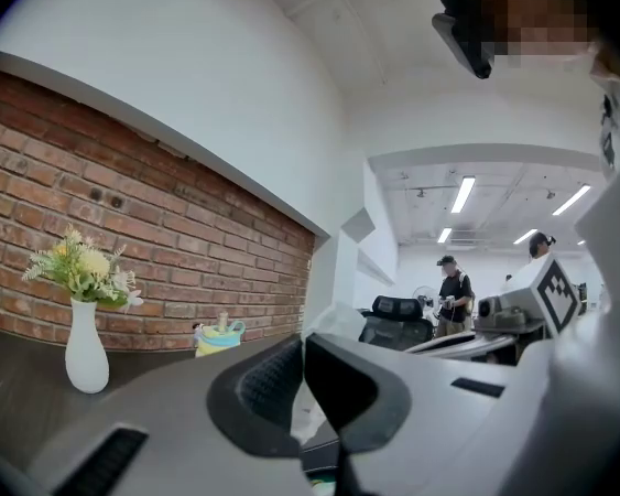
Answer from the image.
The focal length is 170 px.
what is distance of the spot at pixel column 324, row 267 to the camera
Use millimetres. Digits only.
1109
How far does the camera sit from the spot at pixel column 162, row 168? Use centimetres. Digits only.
41
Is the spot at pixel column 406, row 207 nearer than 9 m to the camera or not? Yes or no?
Yes.
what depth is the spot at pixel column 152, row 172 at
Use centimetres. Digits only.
38
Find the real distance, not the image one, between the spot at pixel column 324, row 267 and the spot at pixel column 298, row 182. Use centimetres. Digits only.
57
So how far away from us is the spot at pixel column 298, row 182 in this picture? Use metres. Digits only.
0.83
